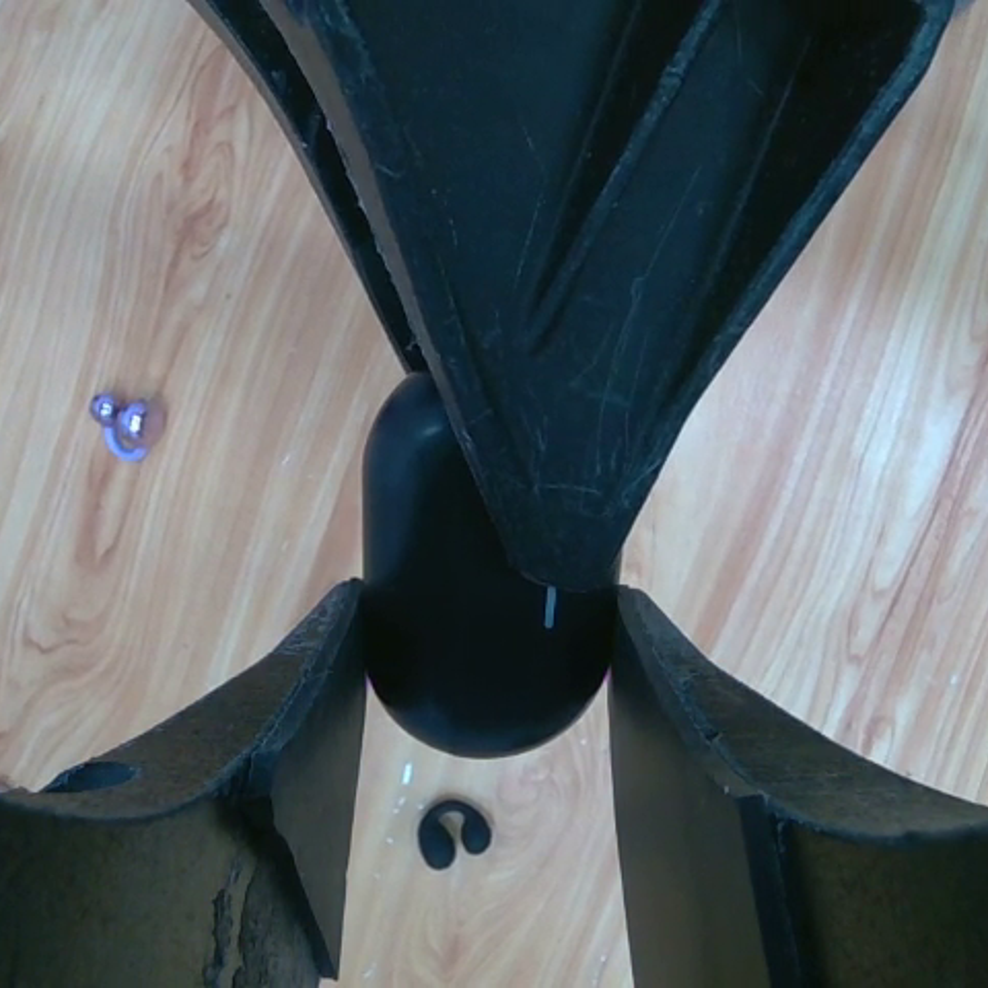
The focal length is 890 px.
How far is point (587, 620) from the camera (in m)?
0.131
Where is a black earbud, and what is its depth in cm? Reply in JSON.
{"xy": [474, 828], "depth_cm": 32.9}
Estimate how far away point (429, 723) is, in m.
0.135
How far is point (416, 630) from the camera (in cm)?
13.0
